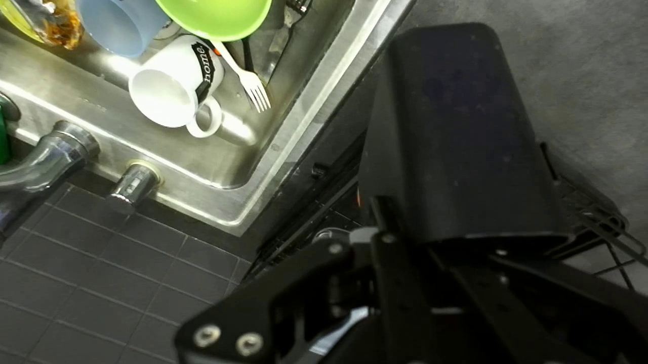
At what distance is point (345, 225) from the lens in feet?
1.369

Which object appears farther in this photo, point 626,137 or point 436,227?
point 626,137

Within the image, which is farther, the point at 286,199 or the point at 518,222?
the point at 286,199

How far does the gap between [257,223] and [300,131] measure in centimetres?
21.2

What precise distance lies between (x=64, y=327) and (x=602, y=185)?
67.9 centimetres

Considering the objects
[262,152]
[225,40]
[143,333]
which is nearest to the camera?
[225,40]

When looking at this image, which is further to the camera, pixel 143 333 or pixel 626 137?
pixel 143 333

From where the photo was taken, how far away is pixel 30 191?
0.438 m

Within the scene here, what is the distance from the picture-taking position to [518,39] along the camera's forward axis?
0.322 meters

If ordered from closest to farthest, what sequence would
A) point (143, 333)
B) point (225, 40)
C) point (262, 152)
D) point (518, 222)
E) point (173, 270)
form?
point (518, 222), point (225, 40), point (262, 152), point (143, 333), point (173, 270)

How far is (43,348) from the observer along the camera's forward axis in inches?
18.30

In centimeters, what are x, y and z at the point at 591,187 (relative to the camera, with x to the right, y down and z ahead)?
(28.8, 0.7, 40.2)

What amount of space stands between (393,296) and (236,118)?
541 millimetres

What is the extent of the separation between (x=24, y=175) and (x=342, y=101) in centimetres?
38.1

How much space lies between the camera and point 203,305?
582 millimetres

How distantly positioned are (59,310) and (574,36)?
660mm

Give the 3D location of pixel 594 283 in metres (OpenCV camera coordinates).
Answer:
(0.075, 0.028, 0.104)

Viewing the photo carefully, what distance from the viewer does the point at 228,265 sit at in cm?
64.0

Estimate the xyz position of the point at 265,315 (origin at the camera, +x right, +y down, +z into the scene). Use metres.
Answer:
(-0.014, 0.032, 0.089)

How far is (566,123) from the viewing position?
366mm

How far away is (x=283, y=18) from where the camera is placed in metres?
0.472

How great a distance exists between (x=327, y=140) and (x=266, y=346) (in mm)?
365

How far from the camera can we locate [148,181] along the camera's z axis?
527 mm
